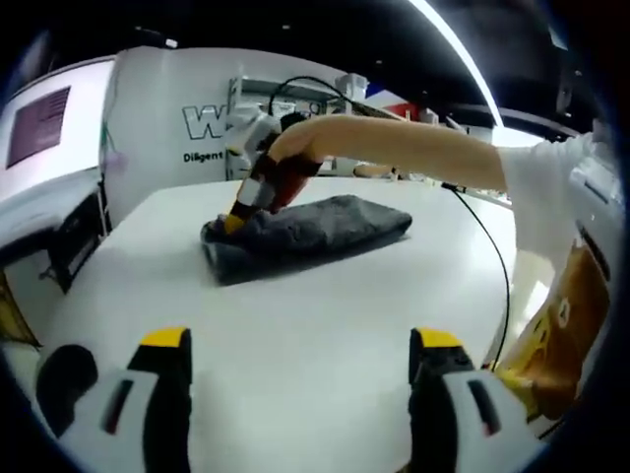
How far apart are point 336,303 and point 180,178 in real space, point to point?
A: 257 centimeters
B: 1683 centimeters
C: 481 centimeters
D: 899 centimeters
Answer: A
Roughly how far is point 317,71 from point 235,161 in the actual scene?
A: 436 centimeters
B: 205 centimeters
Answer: B
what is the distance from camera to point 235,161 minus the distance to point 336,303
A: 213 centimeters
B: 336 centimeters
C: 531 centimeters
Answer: A
